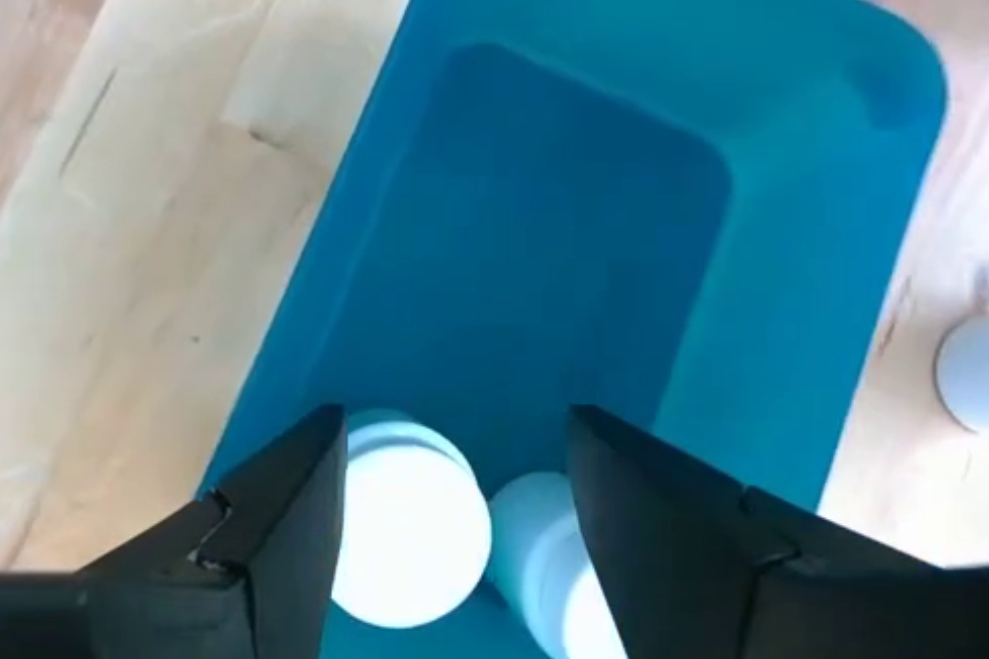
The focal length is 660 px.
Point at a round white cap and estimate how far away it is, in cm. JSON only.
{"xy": [415, 526], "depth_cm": 12.3}
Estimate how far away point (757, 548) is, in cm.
6.1
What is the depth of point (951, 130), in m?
0.229
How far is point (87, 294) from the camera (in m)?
0.193
